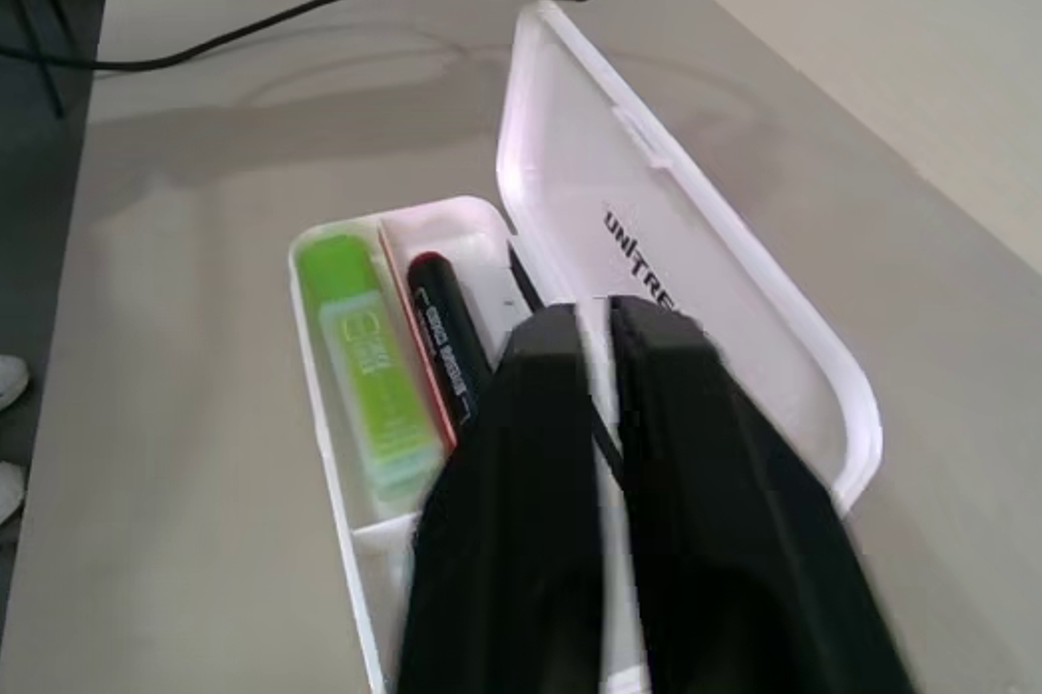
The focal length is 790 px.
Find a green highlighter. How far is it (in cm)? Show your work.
Pixel: (399, 447)
Edge pixels: (340, 382), (404, 360)
Size in the image = √((404 − 340)² + (382 − 360)²) = 68 px
True size ≈ 2.2 cm
Depth = focal length × true size ÷ size in the image = 790 × 2.2 ÷ 68 = 25.6 cm
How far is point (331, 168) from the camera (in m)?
0.373
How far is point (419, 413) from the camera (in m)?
0.256
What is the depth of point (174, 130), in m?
0.396
